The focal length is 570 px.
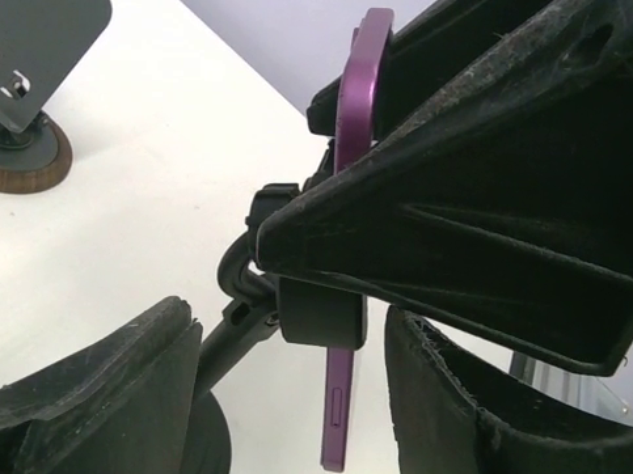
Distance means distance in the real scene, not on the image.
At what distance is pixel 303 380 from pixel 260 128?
0.984 ft

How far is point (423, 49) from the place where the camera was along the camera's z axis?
17.8cm

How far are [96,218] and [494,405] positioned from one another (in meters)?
0.37

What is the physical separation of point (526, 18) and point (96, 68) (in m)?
0.43

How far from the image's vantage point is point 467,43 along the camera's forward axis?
0.577 feet

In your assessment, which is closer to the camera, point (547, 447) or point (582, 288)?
point (547, 447)

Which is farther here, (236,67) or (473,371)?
(236,67)

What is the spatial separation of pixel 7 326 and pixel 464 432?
0.30m

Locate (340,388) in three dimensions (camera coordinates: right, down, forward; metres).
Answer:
(0.007, 0.045, 0.169)

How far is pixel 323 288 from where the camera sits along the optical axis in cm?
14.6

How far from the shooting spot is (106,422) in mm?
83

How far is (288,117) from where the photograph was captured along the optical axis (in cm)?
66.2

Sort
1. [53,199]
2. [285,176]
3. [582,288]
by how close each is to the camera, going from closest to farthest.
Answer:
[582,288], [53,199], [285,176]

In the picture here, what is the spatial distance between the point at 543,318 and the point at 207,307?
1.022 ft

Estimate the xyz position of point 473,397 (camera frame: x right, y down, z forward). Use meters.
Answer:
(0.022, 0.023, 0.081)

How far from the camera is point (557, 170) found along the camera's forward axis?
106 millimetres

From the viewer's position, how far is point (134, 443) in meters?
0.10

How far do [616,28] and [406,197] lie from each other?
0.05 metres

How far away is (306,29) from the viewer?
689 millimetres

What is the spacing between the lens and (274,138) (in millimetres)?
613

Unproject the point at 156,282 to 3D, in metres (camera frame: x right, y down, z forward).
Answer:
(-0.111, 0.031, 0.390)

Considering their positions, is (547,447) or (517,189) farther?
(517,189)

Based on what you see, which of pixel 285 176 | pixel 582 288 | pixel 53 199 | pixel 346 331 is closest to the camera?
pixel 582 288
